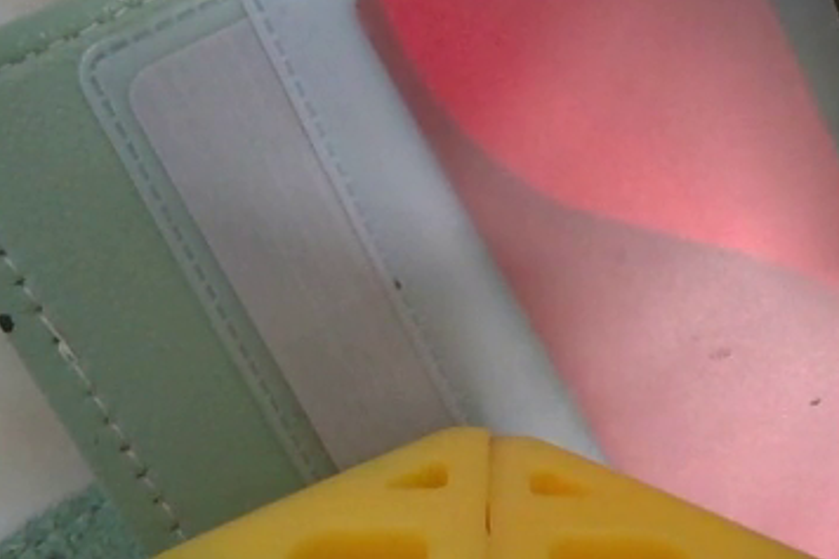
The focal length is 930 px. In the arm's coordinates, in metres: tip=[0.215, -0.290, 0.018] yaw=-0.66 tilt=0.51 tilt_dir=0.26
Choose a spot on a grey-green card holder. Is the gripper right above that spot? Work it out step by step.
Grey-green card holder: at (20, 218)
Going straight down, the gripper lands at: (489, 481)
Error right in the picture ≈ -0.043 m
Error up in the picture ≈ 0.028 m
Picture right, in the arm's axes = (cos(yaw), sin(yaw)) = (cos(-0.66), sin(-0.66)) = (0.790, -0.613)
Picture up, in the arm's axes = (-sin(yaw), cos(yaw)) = (0.613, 0.790)
Move = error right * picture right + error up * picture up = -0.043 * (0.790, -0.613) + 0.028 * (0.613, 0.790) = (-0.017, 0.048) m
New position = tip + move = (0.215, -0.290) + (-0.017, 0.048) = (0.198, -0.242) m
Length of the move = sqrt((-0.017)^2 + 0.048^2) = 0.051 m
Lined up (within 0.02 m)? 0.051 >= 0.02, so no
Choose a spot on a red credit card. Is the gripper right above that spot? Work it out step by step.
Red credit card: at (689, 180)
Going straight down, the gripper lands at: (489, 481)
Error right in the picture ≈ 0.021 m
Error up in the picture ≈ 0.030 m
Picture right, in the arm's axes = (cos(yaw), sin(yaw)) = (cos(-0.66), sin(-0.66)) = (0.790, -0.613)
Picture up, in the arm's axes = (-sin(yaw), cos(yaw)) = (0.613, 0.790)
Move = error right * picture right + error up * picture up = 0.021 * (0.790, -0.613) + 0.030 * (0.613, 0.790) = (0.035, 0.011) m
New position = tip + move = (0.215, -0.290) + (0.035, 0.011) = (0.250, -0.279) m
Length of the move = sqrt(0.035^2 + 0.011^2) = 0.037 m
Lined up (within 0.02 m)? 0.037 >= 0.02, so no
